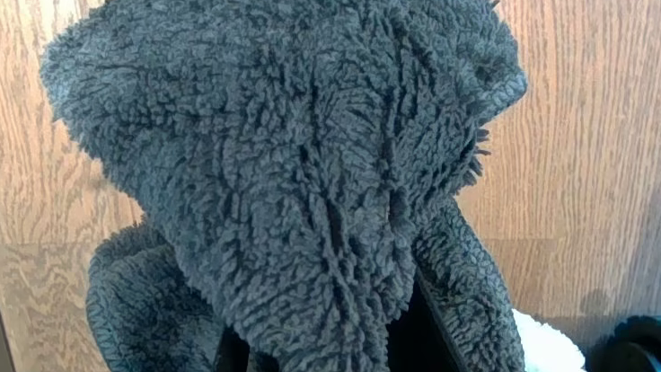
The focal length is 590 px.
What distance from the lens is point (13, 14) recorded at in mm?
423

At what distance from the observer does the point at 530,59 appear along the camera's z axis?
48.0cm

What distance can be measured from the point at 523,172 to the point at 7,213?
43.5cm

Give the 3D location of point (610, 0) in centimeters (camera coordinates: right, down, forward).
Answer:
(20.3, -13.4, 47.0)

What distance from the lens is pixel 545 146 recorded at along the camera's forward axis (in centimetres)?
50.5

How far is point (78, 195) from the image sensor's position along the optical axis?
47.6cm

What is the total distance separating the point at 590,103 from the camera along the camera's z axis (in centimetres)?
49.7

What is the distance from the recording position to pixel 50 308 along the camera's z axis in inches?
20.04

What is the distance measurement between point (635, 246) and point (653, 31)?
0.18 metres

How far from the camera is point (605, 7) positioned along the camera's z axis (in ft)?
1.55

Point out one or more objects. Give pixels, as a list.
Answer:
- dark grey fuzzy cloth (286,138)

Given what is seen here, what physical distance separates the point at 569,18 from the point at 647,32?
61 millimetres

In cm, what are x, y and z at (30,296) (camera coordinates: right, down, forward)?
(-27.2, 9.9, 50.2)

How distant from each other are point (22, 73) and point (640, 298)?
1.865 feet

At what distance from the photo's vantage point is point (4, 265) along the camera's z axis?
0.49m
